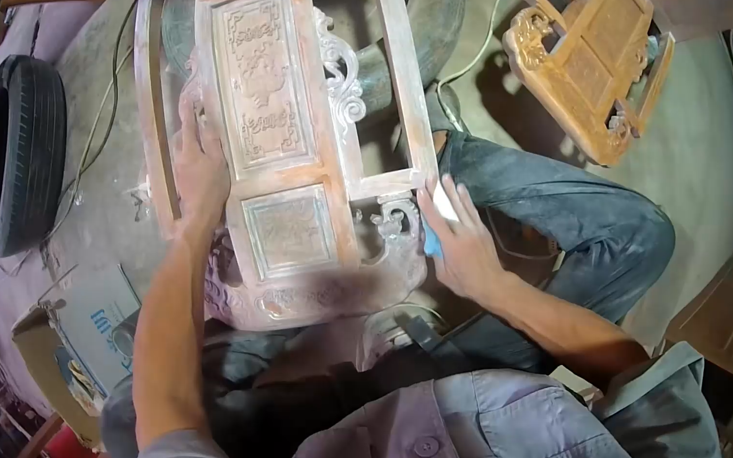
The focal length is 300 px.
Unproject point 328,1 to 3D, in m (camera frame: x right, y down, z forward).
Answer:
(-0.087, -0.490, 0.504)

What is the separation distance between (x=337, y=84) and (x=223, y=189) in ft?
0.658

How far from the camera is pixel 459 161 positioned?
0.466 meters

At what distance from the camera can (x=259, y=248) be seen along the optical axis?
403 millimetres

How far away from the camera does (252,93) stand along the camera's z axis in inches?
13.60

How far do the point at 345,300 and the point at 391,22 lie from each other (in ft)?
1.276

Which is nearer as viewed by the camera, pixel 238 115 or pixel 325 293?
pixel 238 115

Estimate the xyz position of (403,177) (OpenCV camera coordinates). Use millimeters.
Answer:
(48, -67, 384)

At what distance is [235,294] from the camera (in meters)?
0.408

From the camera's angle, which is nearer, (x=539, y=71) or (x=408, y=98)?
(x=408, y=98)

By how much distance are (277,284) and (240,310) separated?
7.9 centimetres

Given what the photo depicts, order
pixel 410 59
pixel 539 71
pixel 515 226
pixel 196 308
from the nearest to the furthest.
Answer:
pixel 196 308 → pixel 410 59 → pixel 539 71 → pixel 515 226

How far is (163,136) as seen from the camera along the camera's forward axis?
1.177 ft

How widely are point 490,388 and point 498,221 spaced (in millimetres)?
470

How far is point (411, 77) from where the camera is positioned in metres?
0.355

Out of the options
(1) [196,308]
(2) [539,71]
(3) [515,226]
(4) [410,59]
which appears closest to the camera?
(1) [196,308]

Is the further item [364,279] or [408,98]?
[364,279]

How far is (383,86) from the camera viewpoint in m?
0.382

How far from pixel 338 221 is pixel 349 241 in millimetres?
31

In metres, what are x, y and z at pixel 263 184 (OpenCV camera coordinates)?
(-0.140, -0.059, 0.384)

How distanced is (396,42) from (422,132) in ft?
0.428

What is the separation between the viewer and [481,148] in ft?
1.468

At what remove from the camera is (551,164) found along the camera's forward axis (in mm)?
393
